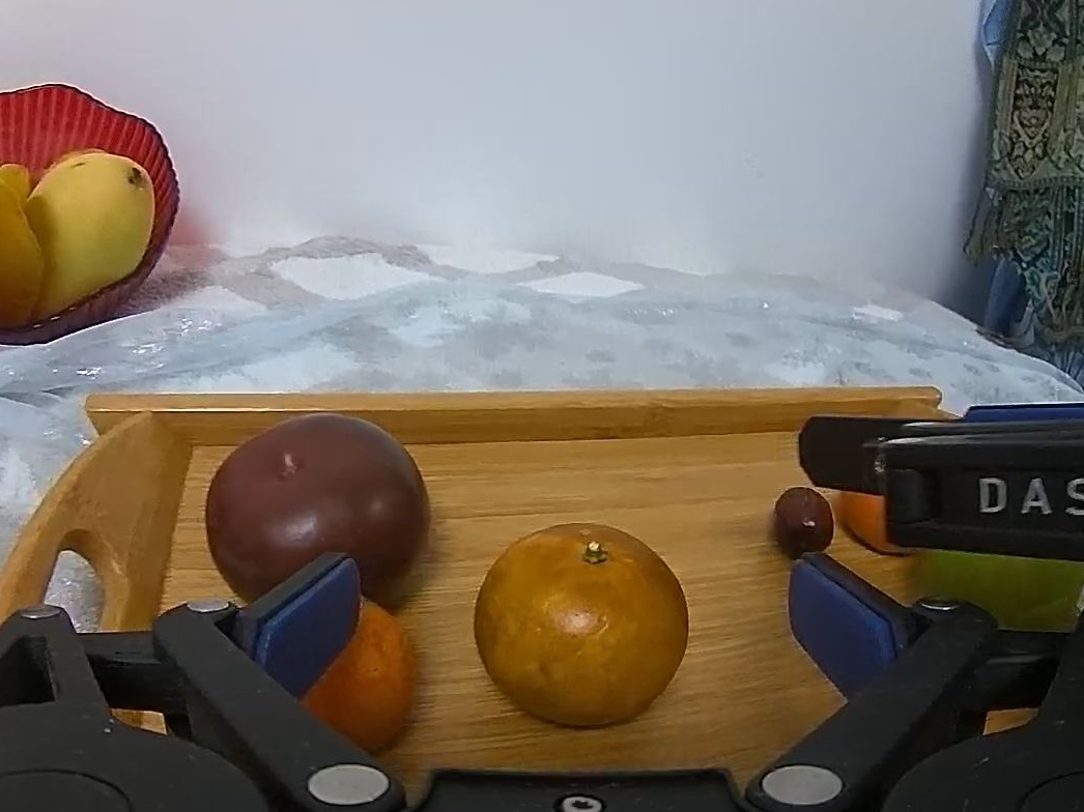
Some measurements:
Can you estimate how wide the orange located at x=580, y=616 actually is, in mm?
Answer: Best guess: 53 mm.
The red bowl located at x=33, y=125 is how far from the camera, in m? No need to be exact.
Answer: It's 0.42 m away.
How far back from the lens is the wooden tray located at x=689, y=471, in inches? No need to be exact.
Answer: The depth is 12 in.
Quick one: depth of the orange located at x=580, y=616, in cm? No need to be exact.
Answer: It's roughly 18 cm from the lens.
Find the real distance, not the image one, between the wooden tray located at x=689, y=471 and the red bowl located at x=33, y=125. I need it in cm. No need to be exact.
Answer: I'd say 49 cm.
